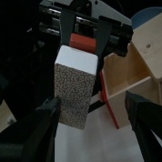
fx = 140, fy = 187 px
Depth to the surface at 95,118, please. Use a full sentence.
The camera sees the surface at 95,118 at a depth of 408mm.
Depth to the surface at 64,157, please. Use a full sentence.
The camera sees the surface at 64,157 at a depth of 384mm.
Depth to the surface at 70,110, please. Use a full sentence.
The camera sees the surface at 70,110 at a depth of 152mm.
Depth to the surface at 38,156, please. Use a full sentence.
The camera sees the surface at 38,156 at a depth of 109mm.
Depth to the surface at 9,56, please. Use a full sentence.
The camera sees the surface at 9,56 at a depth of 739mm.
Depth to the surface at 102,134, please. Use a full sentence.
The camera sees the surface at 102,134 at a depth of 371mm.
